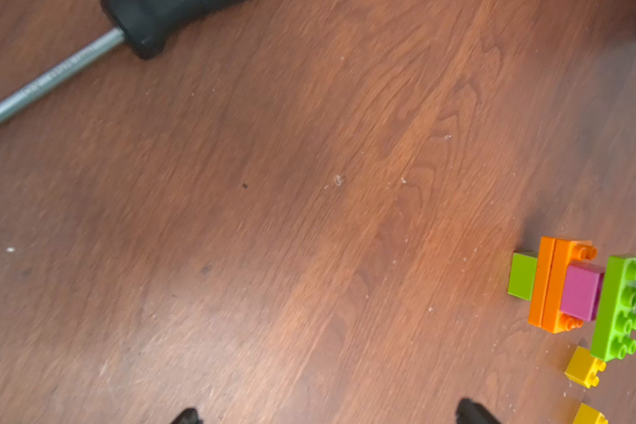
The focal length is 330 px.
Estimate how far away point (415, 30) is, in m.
0.191
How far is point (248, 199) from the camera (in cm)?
16.0
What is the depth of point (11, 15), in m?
0.112
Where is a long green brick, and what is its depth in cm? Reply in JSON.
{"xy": [611, 345], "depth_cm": 22.4}
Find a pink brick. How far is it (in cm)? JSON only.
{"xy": [585, 275], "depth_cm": 23.2}
